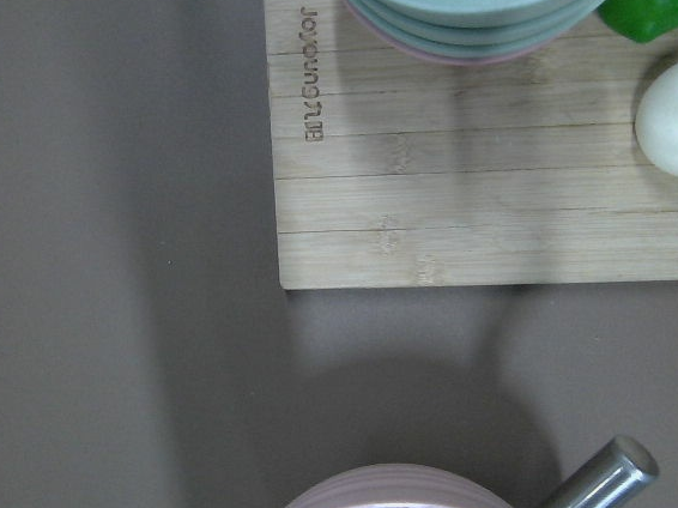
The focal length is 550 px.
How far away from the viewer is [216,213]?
12.98 inches

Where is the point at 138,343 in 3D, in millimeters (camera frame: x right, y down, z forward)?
(-126, 56, 347)

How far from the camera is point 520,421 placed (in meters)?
0.340

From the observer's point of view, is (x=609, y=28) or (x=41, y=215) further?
(x=41, y=215)

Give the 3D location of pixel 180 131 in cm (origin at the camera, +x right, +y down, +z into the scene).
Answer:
(-9.3, -7.2, 32.3)

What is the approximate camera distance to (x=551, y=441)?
34.1 centimetres

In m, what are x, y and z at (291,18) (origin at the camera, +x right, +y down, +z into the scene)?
(-0.026, -0.127, 0.297)

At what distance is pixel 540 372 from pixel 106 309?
0.269 m

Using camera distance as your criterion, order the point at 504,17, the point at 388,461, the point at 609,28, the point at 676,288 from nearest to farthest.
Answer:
the point at 504,17
the point at 609,28
the point at 676,288
the point at 388,461

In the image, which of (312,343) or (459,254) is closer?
(459,254)

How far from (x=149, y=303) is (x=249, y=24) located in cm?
17.7

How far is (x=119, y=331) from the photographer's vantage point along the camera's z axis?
13.63 inches

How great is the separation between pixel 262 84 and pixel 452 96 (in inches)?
4.19

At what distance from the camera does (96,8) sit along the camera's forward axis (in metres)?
0.315

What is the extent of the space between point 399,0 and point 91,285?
255 millimetres

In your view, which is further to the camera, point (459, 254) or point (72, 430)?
point (72, 430)

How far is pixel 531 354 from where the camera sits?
33.3 centimetres

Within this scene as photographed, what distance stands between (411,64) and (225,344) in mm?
198

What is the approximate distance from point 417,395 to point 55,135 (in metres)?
0.269

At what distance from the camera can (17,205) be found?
33.8 cm

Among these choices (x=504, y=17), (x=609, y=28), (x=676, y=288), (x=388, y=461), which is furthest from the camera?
(x=388, y=461)

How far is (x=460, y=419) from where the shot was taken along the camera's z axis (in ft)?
1.124

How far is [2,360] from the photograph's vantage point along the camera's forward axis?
0.355 m
